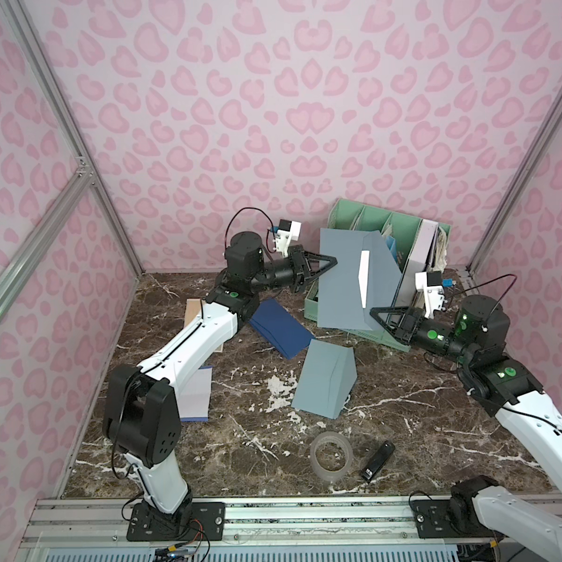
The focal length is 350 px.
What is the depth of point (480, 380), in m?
0.530
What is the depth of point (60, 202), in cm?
83.8
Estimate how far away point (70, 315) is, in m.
0.920
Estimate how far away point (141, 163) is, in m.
0.978
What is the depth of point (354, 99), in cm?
86.2
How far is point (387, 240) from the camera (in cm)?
94.9
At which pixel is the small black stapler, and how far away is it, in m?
(377, 463), 0.796 m
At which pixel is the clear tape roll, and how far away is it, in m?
(335, 436), 0.827 m
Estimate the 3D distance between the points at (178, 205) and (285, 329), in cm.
50.4
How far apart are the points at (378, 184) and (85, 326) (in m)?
0.930
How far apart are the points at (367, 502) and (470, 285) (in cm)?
80.4
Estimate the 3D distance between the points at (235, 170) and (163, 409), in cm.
74.5
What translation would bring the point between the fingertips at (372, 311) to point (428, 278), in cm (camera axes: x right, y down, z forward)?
9.4, -6.1, -4.7
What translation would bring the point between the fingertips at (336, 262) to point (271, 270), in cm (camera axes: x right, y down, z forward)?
-13.2, 2.2, -5.0
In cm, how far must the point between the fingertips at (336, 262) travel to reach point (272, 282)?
14.5
